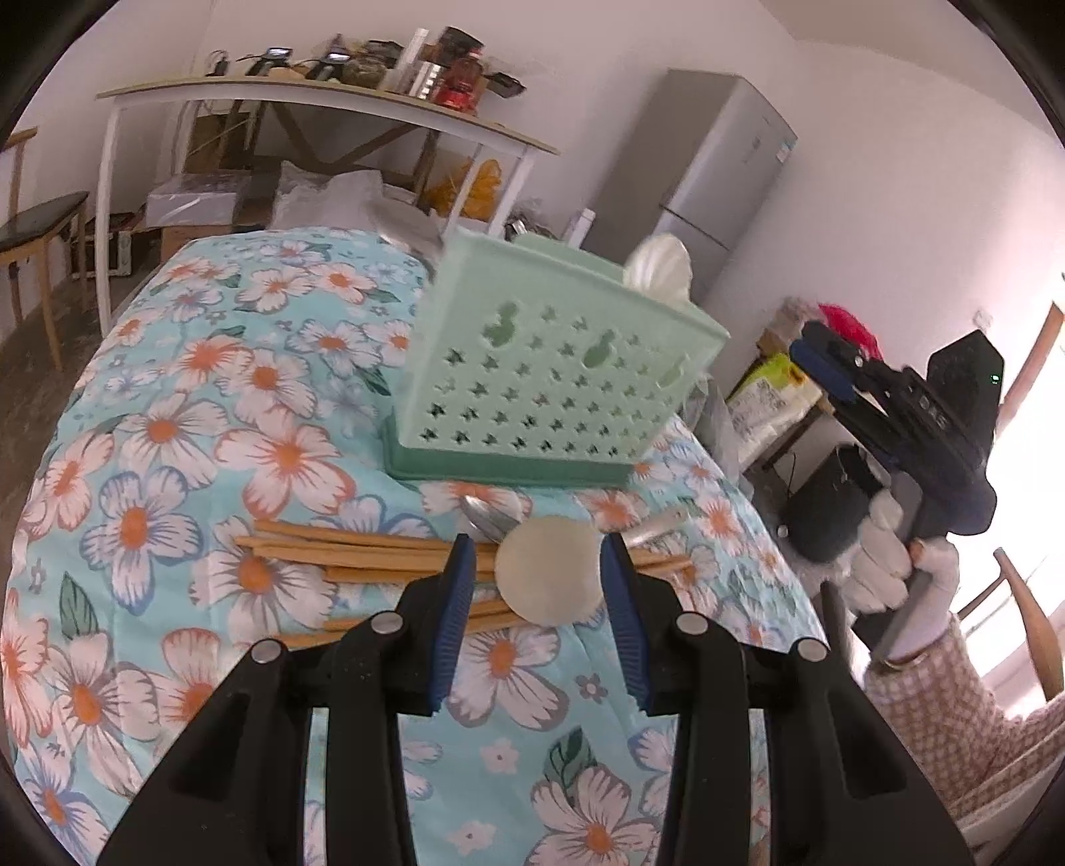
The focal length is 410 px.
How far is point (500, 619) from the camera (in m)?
0.182
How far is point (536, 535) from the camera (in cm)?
20.1
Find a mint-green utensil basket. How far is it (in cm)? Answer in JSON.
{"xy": [541, 371], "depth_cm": 21.1}
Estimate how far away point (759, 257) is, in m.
1.860
